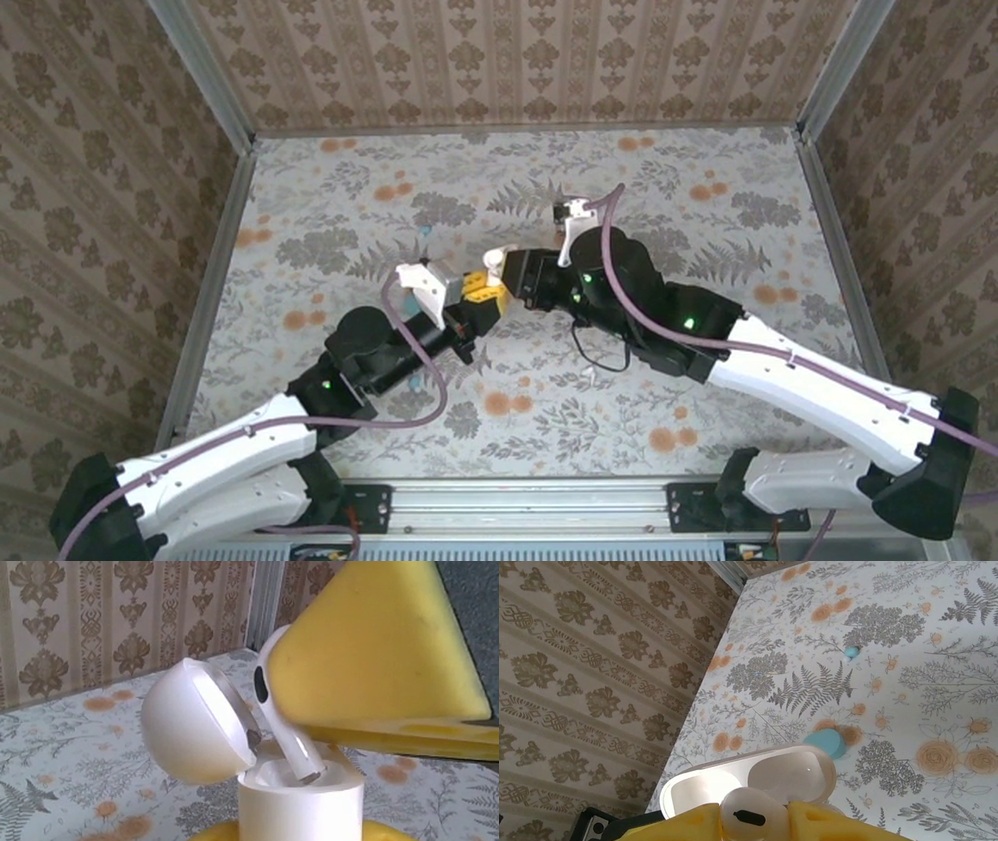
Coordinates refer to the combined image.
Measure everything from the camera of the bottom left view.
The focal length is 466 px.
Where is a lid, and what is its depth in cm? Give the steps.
Position in the image: (194, 722)
Endpoints: (161, 679), (233, 776)
Apparent size = sqrt((233 - 161)**2 + (776 - 679)**2) = 121 px
True size ~ 1.9 cm
Depth = focal length * true size / apparent size = 466 * 1.9 / 121 = 7.3 cm
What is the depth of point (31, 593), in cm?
59.3
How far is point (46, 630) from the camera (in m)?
0.629
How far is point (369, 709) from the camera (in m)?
0.074
